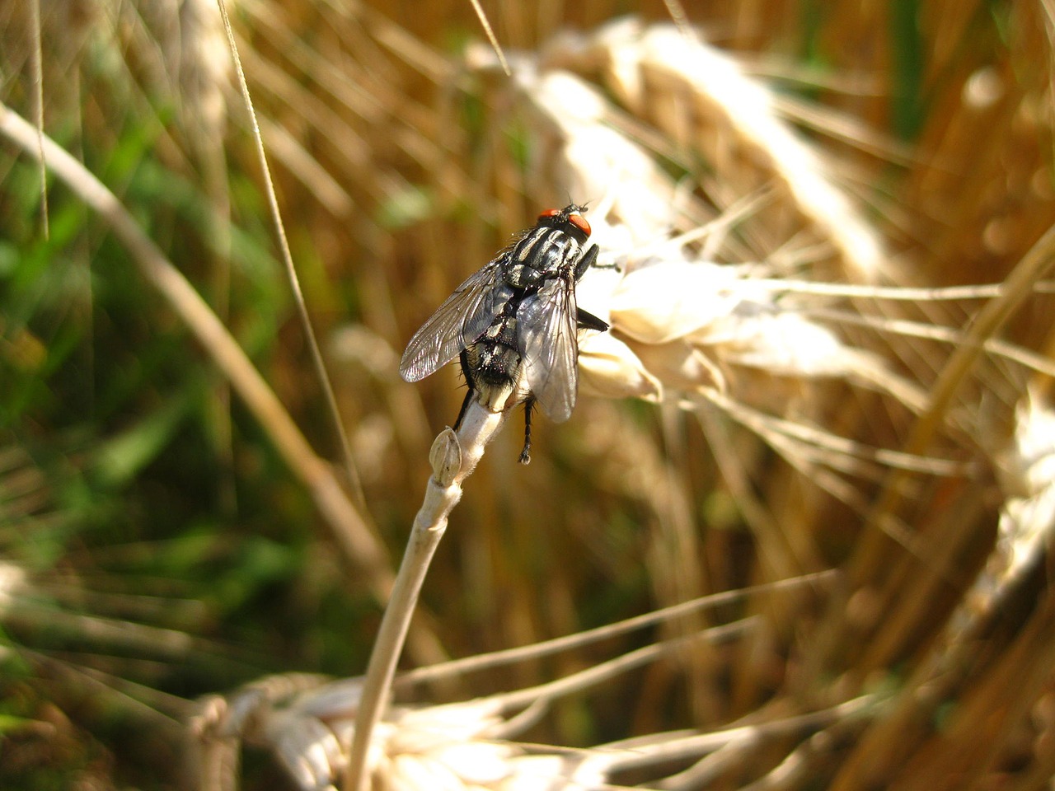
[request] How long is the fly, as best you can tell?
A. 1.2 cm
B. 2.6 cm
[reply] A.
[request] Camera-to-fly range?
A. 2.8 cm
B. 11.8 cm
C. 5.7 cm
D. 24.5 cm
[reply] C.
